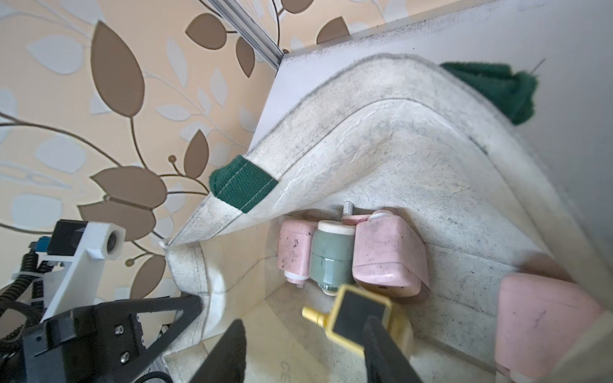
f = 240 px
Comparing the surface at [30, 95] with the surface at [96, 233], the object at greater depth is the surface at [30, 95].
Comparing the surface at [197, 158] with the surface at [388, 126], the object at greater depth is the surface at [197, 158].
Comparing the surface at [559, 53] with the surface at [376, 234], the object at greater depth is the surface at [559, 53].
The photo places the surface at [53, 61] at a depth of 393 millimeters.
